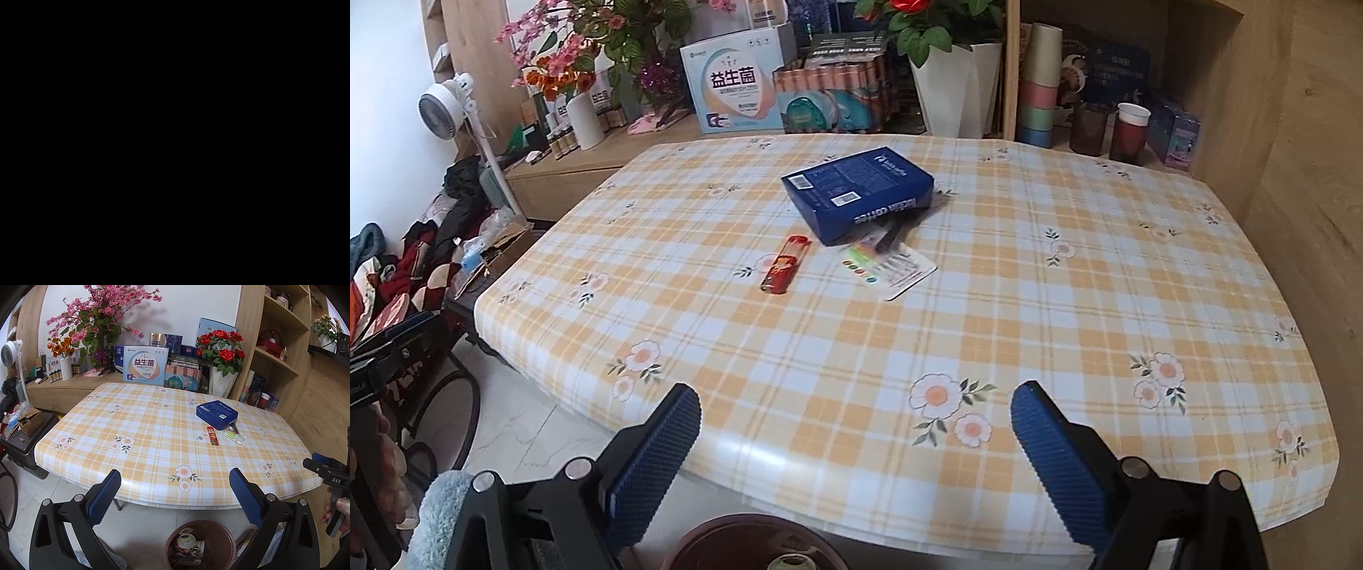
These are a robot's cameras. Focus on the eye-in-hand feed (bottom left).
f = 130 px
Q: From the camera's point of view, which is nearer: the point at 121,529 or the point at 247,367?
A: point at 121,529
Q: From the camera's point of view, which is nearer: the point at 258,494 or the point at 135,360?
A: point at 258,494
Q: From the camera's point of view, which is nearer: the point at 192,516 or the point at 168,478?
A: point at 168,478
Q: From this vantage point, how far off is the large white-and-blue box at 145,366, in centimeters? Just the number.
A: 73.7
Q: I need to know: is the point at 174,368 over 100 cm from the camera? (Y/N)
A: N
